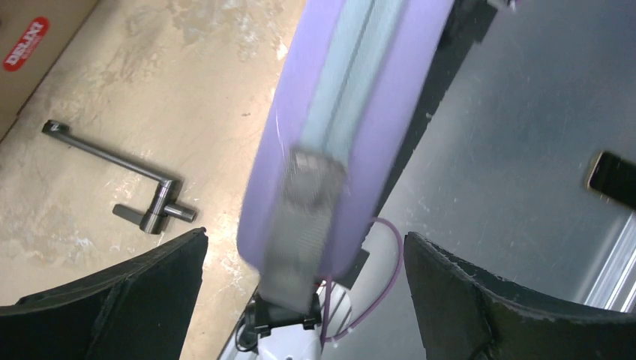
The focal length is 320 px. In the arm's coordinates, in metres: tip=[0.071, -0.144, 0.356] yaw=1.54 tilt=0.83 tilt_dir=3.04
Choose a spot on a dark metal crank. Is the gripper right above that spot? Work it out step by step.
Dark metal crank: at (113, 159)
Spot straight below the gripper: (296, 195)
Offset right in the image ≈ -0.256 m
Offset up in the image ≈ 0.051 m
Image right, in the arm's axes = (cos(yaw), sin(yaw)) = (cos(1.54), sin(1.54)) = (0.031, 1.000)
Image up, in the arm's axes = (-sin(yaw), cos(yaw)) = (-1.000, 0.031)
Move = offset right × image right + offset up × image up = -0.256 × (0.031, 1.000) + 0.051 × (-1.000, 0.031) = (-0.059, -0.254) m
Goal = tip + move = (0.071, -0.144) + (-0.059, -0.254) = (0.012, -0.398) m
Length of the move = √((-0.059)² + (-0.254)²) = 0.261 m
Lined up (within 0.02 m)? 0.261 ≥ 0.02, so no
